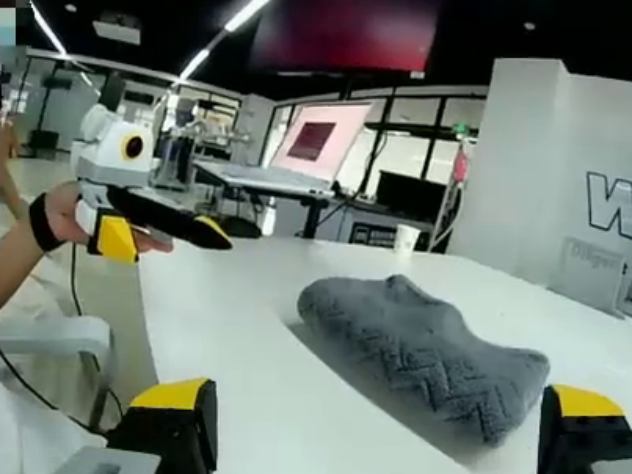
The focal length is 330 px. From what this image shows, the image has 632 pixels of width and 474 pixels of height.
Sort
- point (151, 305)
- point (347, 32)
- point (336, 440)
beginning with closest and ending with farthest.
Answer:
point (336, 440)
point (151, 305)
point (347, 32)

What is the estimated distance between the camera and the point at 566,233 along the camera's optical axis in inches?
86.83

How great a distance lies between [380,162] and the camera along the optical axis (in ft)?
15.29

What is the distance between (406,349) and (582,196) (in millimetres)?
2855

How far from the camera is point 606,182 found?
191.3 centimetres

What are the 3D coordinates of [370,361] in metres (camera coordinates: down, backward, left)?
(0.107, -0.267, -0.045)

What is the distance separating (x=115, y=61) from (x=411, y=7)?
21.020 feet

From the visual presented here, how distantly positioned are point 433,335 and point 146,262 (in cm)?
37.7

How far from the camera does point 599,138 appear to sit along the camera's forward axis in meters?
1.95

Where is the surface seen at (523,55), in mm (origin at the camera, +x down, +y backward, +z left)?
(-1793, -2386, -1924)

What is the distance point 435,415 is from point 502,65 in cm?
334.0

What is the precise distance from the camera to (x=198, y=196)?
4.95 meters

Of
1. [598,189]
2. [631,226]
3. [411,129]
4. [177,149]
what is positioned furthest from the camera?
[177,149]

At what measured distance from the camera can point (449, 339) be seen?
265 millimetres

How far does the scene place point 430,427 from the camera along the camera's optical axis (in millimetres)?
221

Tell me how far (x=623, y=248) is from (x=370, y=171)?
11.707 ft

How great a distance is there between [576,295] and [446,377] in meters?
2.33

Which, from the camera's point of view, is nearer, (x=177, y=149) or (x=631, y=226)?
(x=631, y=226)

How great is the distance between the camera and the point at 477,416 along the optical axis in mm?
187

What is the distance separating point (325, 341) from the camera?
0.34 m

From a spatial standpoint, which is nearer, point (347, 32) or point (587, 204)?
point (347, 32)

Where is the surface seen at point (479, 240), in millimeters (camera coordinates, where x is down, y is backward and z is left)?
(36, -2642, -1416)

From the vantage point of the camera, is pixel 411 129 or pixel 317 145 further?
pixel 411 129
